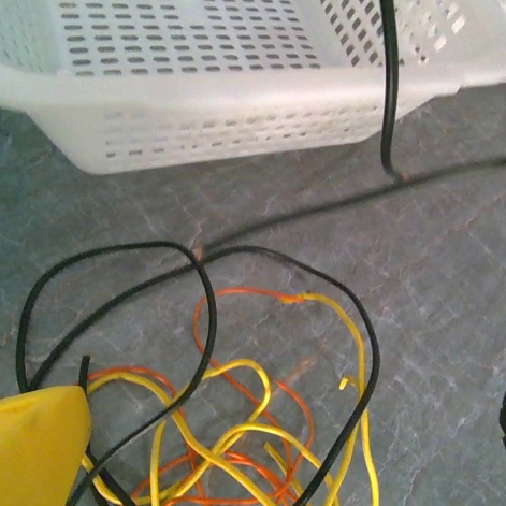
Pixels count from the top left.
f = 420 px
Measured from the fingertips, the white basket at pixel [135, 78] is 113 mm away.
